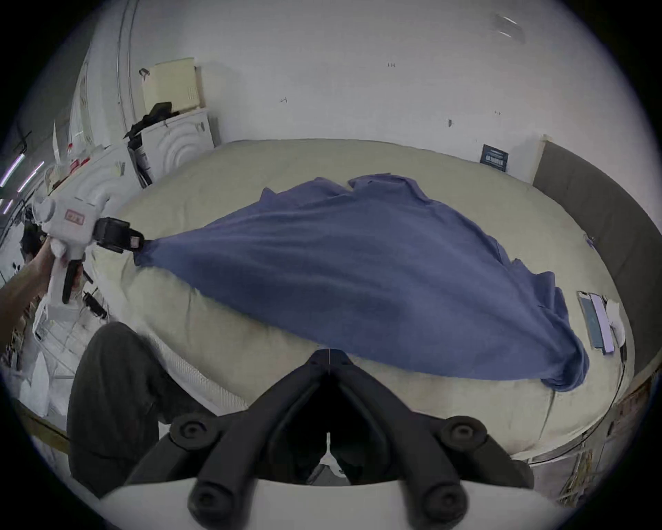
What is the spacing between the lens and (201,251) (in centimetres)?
26.3

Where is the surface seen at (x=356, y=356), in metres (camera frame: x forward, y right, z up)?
(0.178, 0.025, -0.089)

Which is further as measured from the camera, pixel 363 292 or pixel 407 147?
pixel 407 147

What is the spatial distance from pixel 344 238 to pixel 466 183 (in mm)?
497

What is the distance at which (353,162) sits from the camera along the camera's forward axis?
0.561 meters

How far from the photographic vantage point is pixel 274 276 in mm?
232

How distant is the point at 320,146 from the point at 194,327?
83.3cm

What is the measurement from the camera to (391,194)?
1.190ft

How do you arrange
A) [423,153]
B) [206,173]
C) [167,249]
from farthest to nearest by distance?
[423,153] > [206,173] > [167,249]

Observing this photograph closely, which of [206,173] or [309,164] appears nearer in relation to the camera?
[309,164]

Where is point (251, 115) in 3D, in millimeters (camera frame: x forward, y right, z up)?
(1016, -544, 1024)

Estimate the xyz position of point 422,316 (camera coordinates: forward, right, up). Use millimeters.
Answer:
(192, 99, -55)

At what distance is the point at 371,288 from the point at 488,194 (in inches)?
20.78

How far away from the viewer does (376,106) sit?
2.650 feet

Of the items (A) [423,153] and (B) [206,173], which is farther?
(A) [423,153]

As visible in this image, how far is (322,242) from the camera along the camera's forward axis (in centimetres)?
27.3

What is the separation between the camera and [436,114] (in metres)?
0.729

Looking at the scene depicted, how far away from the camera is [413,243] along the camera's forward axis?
27.2cm

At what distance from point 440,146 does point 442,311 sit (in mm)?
1063

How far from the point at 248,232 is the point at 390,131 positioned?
3.299 feet

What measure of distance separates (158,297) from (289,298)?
0.218m

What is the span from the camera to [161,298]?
8.72 inches

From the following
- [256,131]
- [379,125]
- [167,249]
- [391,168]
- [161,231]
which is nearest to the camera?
[167,249]
